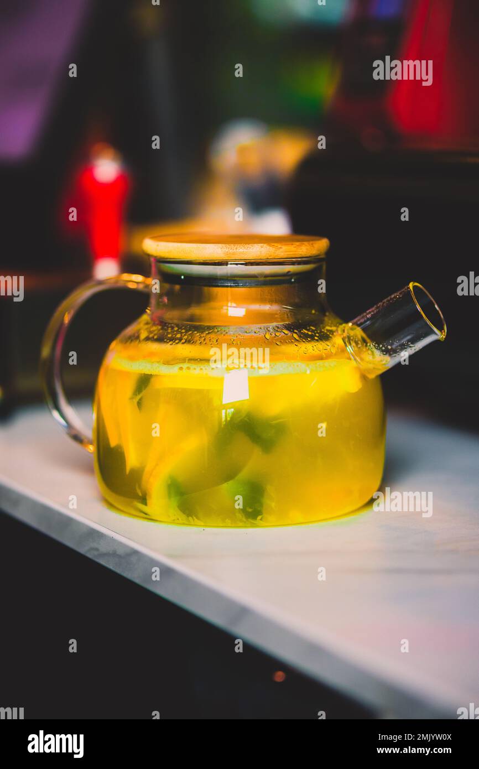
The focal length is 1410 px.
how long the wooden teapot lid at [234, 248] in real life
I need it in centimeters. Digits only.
8.8
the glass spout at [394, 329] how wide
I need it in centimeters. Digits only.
2.9
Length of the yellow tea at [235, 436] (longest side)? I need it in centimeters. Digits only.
13.6
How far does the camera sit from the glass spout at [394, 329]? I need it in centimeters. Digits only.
69.0
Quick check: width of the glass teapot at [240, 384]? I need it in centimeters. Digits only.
18.9
